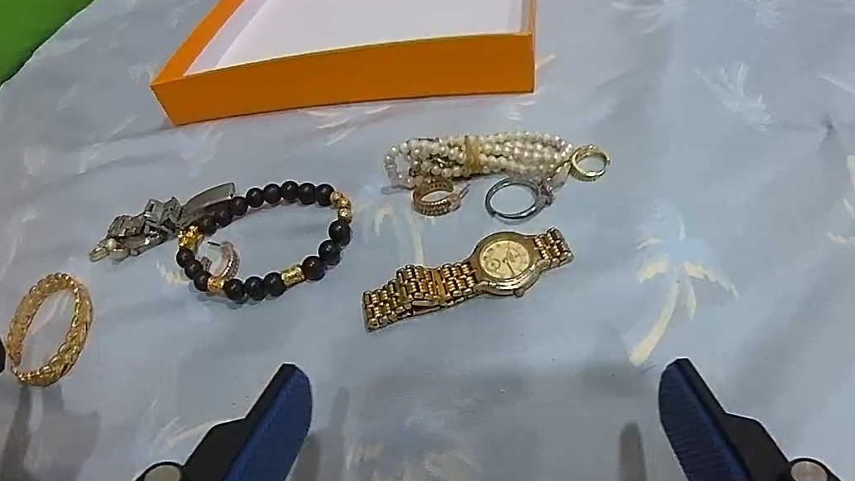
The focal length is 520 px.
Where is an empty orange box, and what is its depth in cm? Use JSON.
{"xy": [360, 10], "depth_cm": 29.9}
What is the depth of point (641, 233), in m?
0.170
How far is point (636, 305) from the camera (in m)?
0.154
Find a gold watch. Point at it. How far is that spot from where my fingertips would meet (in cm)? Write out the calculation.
Where the fingertips would meet: pixel (491, 379), depth ≈ 12.9 cm
Gold watch: pixel (472, 277), depth ≈ 16.5 cm
Ahead = object depth - fingertip depth = 16.5 - 12.9 = 3.6 cm
Right of the fingertips ≈ -0.6 cm
Down from the fingertips ≈ -2.3 cm
Straight-line distance = √(ahead² + right² + down²) = √(3.6² + (-0.6)² + (-2.3)²) = 4.3 cm
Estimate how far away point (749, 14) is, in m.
0.254
